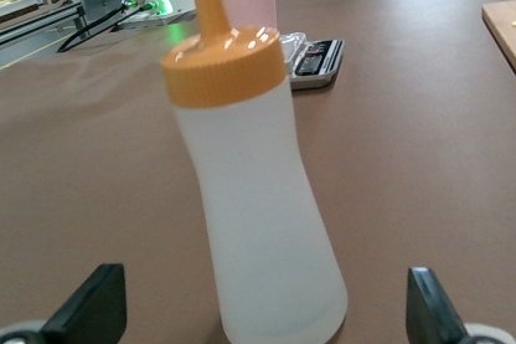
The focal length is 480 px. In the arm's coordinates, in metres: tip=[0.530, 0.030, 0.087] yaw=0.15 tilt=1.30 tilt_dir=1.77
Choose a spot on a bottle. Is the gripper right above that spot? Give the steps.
Bottle: at (254, 199)
Spot straight below the gripper: below the image
Offset right in the image: about -0.003 m
Offset up in the image: about 0.024 m
Image right, in the arm's axes = (cos(yaw), sin(yaw)) = (cos(0.15), sin(0.15)) = (0.989, 0.149)
Image up, in the arm's axes = (-sin(yaw), cos(yaw)) = (-0.149, 0.989)
Move = offset right * image right + offset up * image up = -0.003 * (0.989, 0.149) + 0.024 * (-0.149, 0.989) = (-0.007, 0.023) m
New position = tip + move = (0.530, 0.030) + (-0.007, 0.023) = (0.523, 0.053) m
Distance to move = sqrt((-0.007)^2 + 0.023^2) = 0.024 m
Lined up (within 0.02 m)? 0.024 >= 0.02, so no
